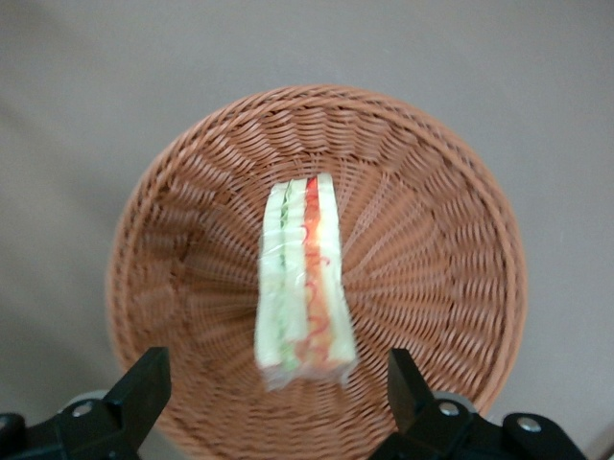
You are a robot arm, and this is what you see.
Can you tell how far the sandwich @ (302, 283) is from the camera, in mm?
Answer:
about 207 millimeters
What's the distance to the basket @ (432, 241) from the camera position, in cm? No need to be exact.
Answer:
about 30 centimeters
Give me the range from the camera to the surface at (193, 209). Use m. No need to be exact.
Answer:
about 0.28 meters
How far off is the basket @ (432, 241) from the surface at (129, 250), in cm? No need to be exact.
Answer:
about 23 centimeters
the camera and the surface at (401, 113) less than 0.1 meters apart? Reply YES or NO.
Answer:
NO
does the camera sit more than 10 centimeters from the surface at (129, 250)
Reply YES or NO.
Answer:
YES
